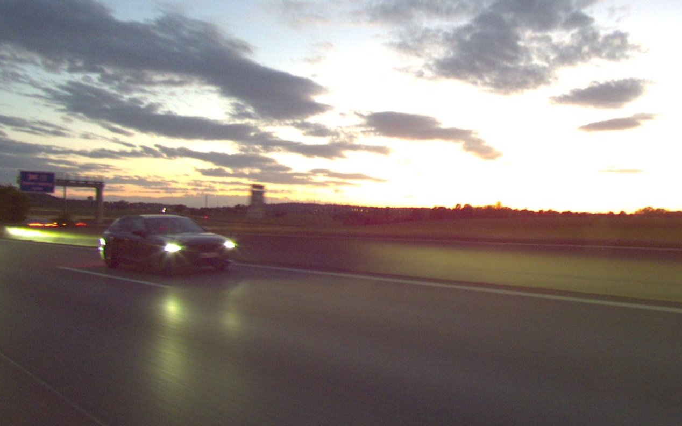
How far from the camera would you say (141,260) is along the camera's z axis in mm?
15103

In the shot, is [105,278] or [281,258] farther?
[281,258]

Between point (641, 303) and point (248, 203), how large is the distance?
156ft

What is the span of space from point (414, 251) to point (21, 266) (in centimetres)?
1254

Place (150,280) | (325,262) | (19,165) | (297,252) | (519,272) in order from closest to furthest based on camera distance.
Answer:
(519,272) → (150,280) → (325,262) → (297,252) → (19,165)

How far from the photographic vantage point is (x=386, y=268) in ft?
41.6

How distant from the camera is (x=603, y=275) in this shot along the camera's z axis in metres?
8.94

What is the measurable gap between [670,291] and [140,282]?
34.4 feet

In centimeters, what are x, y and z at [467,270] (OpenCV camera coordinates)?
(265, 117, 1102)

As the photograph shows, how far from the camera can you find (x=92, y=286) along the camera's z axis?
11935 millimetres

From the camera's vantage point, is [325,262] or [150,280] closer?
[150,280]

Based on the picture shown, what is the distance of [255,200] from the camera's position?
179ft

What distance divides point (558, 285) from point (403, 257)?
392 centimetres

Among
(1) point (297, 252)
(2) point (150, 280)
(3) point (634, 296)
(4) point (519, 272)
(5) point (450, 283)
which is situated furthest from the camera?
(1) point (297, 252)

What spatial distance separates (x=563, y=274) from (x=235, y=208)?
46671 mm

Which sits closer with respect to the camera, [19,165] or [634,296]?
[634,296]

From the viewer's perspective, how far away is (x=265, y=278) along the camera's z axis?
41.3 ft

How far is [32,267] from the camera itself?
56.3ft

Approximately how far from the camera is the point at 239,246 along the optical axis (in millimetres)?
17707

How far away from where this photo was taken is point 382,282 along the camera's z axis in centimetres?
1142

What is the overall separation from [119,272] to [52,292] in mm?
3458

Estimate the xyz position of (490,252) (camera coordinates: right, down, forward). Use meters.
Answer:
(3.06, 0.78, 10.68)

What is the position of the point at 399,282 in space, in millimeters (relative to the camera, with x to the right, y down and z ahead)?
(1251, 1425, 11296)
